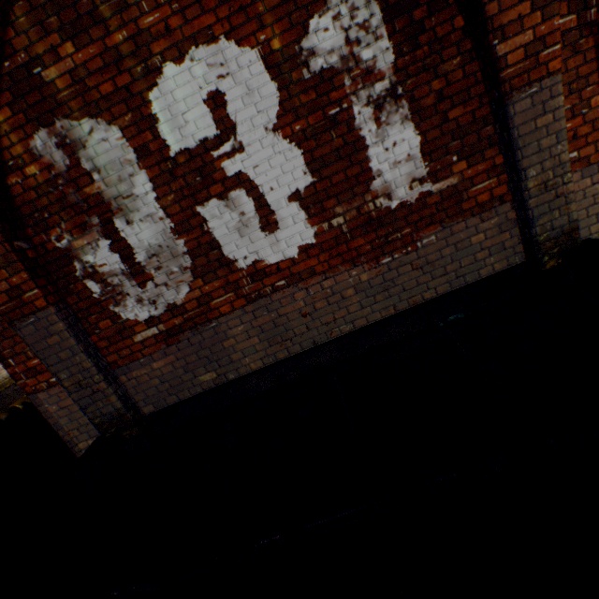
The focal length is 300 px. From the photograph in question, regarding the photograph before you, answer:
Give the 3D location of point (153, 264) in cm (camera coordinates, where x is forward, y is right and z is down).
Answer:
(304, -148, -36)

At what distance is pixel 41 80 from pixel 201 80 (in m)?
1.36

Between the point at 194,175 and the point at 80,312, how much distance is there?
1886mm

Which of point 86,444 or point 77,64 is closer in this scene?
point 77,64

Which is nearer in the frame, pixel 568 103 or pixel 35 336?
pixel 568 103

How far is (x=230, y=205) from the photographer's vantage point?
2.90 metres

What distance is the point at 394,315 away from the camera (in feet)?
10.6

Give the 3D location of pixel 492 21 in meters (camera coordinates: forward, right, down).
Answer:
(2.32, 1.50, -2.15)

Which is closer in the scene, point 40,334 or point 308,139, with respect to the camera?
point 308,139

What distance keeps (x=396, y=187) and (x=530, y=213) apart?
1.27 metres

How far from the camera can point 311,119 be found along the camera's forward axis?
2705 mm

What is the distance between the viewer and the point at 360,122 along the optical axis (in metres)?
2.72

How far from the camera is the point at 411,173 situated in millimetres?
2859

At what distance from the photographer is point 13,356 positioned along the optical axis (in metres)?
3.18

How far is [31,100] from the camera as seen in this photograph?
2.61 meters

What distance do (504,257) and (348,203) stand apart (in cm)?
174

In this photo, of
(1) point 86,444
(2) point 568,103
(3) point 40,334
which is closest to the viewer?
(2) point 568,103

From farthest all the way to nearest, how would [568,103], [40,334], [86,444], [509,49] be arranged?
[86,444] > [40,334] > [568,103] > [509,49]

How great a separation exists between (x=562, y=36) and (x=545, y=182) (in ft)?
3.78

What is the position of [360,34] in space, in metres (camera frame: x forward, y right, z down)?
(2.53, 0.52, -2.24)

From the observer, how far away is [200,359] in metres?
3.36

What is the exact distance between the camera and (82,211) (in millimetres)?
2877

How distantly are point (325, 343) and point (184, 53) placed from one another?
2961 millimetres
